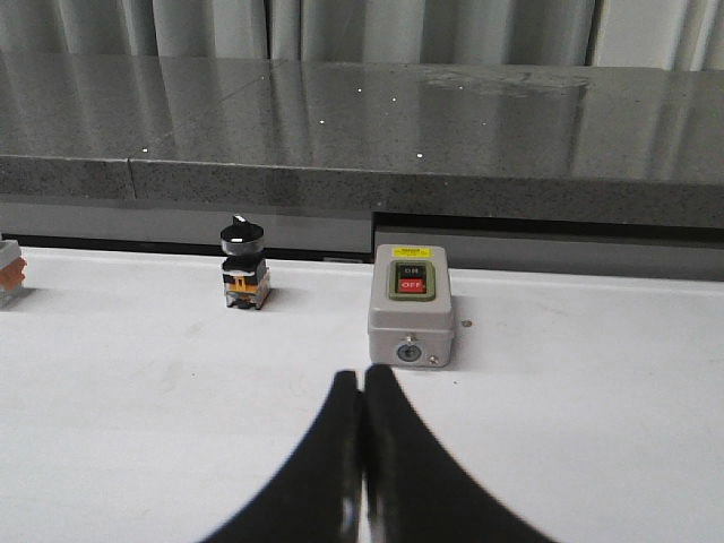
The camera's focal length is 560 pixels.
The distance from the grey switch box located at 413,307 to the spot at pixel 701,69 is 898 mm.
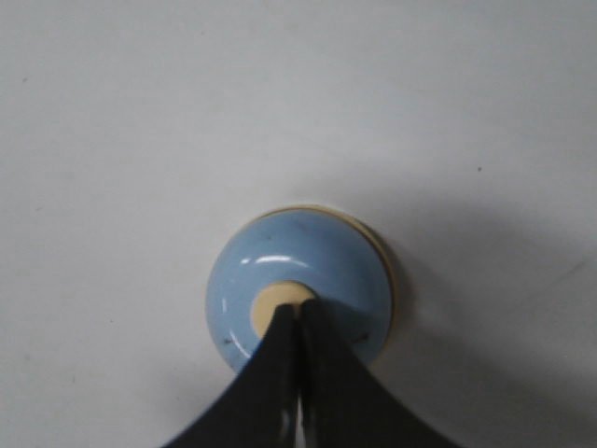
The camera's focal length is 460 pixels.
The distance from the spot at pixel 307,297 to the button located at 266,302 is 11 mm.
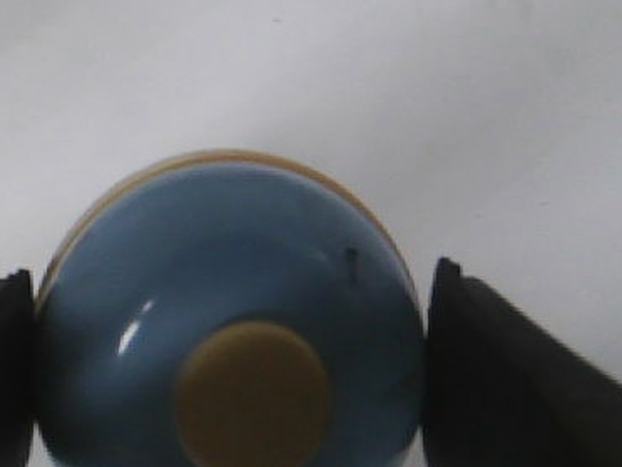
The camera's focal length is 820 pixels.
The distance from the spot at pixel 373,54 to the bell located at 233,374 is 169 mm.
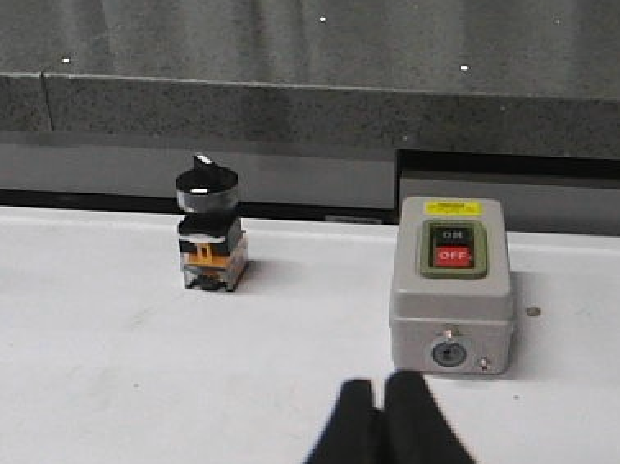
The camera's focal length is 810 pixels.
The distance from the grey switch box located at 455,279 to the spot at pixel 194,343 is 143 mm.
